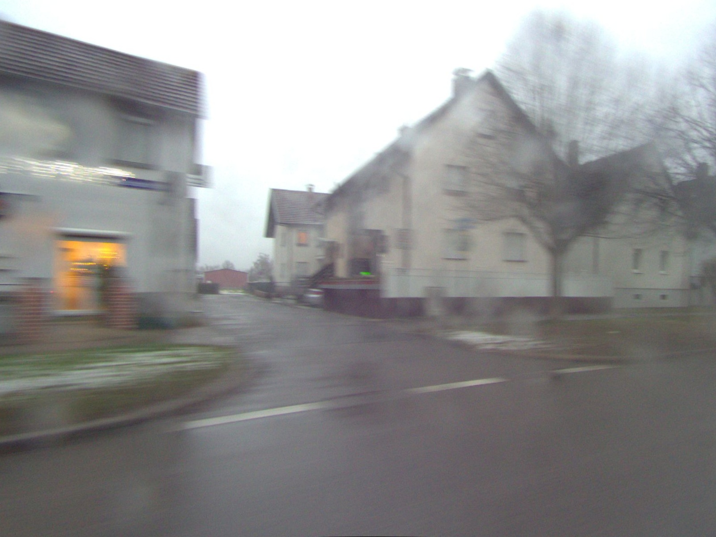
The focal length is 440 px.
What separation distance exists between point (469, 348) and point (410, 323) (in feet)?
10.9

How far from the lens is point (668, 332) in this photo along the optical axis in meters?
10.4

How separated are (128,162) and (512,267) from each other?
16284mm

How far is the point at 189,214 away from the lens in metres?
14.4

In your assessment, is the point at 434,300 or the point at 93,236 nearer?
the point at 93,236

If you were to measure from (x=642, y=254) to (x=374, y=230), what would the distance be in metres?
15.9

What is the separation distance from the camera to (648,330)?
10.5 m

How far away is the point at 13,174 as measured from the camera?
39.4ft

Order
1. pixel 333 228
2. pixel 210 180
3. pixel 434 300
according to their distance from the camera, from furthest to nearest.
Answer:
pixel 333 228 → pixel 434 300 → pixel 210 180

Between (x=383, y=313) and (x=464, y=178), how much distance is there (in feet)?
27.5

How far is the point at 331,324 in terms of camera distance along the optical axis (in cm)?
1224

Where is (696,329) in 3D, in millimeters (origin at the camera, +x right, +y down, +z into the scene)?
(8917, 1534, 11226)

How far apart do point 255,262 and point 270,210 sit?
11056mm

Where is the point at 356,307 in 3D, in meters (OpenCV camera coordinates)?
(-0.03, 1.49, 17.41)

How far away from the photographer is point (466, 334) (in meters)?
10.3

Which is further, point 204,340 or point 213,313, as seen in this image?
point 213,313

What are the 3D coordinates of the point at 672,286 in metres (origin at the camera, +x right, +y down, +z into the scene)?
(19.15, 1.04, 26.07)

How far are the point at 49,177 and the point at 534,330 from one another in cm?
1340

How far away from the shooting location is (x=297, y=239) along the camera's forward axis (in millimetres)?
40466

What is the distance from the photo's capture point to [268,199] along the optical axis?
150ft

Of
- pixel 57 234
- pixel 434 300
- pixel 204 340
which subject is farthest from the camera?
pixel 434 300

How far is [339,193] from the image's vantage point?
28.4 m

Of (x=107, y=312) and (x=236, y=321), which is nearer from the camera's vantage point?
(x=107, y=312)
